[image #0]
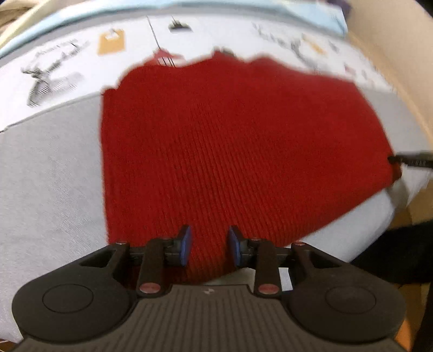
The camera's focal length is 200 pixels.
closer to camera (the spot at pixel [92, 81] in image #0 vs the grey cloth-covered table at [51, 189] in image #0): The grey cloth-covered table at [51, 189] in image #0
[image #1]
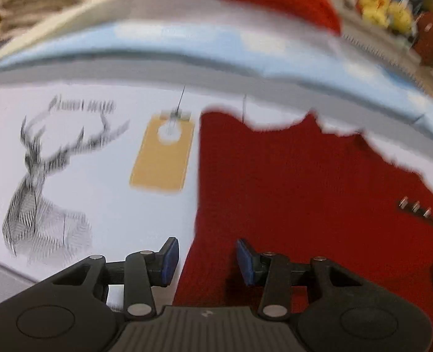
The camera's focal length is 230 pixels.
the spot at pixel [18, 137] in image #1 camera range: 24.1 centimeters
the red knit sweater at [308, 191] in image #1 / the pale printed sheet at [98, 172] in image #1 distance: 23.4 centimeters
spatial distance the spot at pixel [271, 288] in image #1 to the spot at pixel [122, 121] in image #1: 27.8 centimeters
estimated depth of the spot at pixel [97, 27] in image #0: 35.1 centimeters
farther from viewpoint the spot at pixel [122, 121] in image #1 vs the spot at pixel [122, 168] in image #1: The spot at pixel [122, 121] in image #1
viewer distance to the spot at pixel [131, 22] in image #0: 37.3 centimeters
